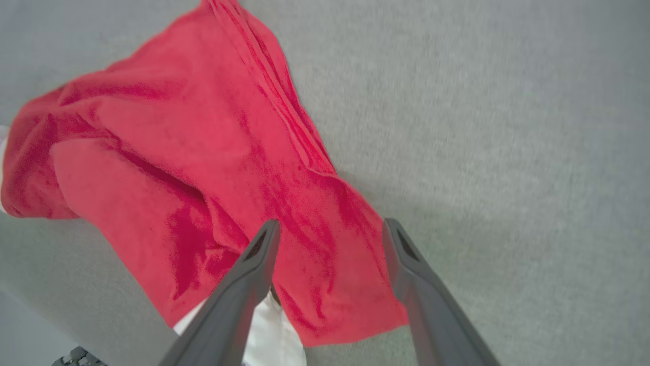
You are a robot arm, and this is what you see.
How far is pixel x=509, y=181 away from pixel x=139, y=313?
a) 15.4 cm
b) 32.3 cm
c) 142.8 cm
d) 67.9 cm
b
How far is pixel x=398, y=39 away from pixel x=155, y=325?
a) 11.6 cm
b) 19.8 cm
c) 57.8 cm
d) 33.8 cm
d
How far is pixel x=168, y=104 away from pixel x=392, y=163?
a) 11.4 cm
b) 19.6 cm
b
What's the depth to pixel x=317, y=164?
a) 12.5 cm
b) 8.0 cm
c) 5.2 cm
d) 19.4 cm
d
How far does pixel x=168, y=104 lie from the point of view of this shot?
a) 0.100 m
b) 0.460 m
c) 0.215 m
c
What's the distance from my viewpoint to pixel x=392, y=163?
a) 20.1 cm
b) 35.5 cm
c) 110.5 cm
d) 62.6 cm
a
